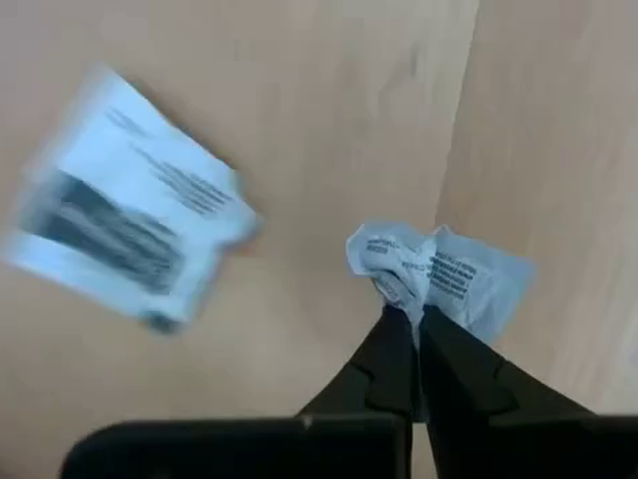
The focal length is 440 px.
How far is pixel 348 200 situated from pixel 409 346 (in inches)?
1.85

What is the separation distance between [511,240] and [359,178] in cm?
4.6

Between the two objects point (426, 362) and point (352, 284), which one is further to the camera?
point (352, 284)

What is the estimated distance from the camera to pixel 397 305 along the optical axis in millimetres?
106

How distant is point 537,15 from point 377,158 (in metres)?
0.05

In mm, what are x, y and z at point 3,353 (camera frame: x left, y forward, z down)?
(96, 144, 35)

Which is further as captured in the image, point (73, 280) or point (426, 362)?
point (73, 280)

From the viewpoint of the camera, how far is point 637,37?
9.9cm

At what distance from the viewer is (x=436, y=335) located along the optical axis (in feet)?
0.28

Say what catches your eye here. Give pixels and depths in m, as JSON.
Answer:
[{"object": "small crumpled white packet", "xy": [443, 273], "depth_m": 0.108}]

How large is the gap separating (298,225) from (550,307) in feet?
0.25

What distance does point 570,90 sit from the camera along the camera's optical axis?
0.341 ft

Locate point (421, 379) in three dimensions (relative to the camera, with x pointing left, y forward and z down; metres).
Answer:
(-0.021, 0.088, 0.029)

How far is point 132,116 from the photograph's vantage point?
4.48 inches

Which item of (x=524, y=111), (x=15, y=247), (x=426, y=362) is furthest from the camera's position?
(x=15, y=247)

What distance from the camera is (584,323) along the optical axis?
0.12 meters

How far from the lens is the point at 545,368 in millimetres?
129

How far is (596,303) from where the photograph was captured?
0.12 metres
